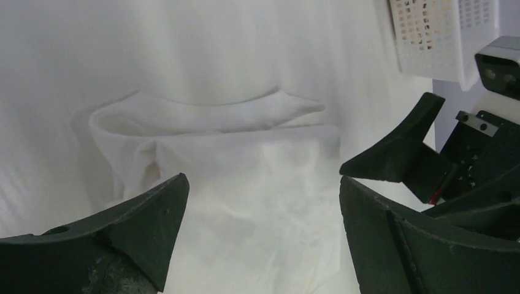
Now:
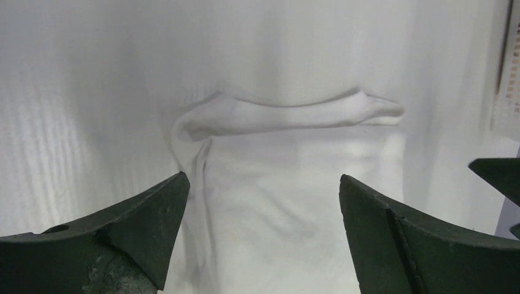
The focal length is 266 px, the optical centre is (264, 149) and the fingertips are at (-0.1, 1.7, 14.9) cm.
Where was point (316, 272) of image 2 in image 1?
[258, 272]
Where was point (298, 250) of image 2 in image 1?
[238, 250]
